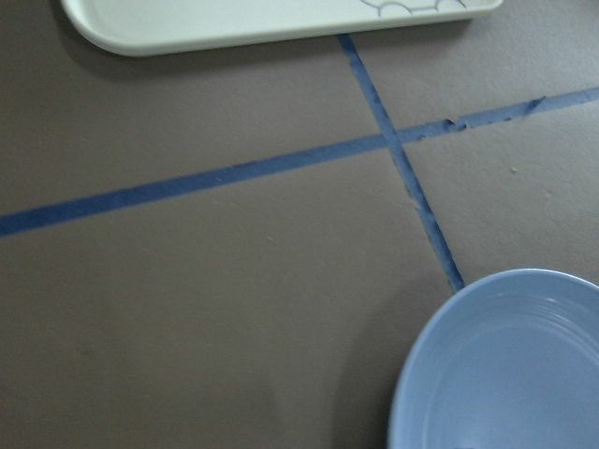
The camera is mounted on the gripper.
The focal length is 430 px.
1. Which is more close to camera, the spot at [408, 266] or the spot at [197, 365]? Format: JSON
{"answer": "spot at [197, 365]"}
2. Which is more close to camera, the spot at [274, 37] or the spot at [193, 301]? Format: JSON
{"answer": "spot at [193, 301]"}
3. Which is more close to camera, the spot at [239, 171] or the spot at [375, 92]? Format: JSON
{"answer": "spot at [239, 171]"}
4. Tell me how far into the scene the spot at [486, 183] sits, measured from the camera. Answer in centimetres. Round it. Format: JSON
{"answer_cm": 29}
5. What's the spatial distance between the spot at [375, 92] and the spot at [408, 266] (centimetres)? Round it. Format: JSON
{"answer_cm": 12}
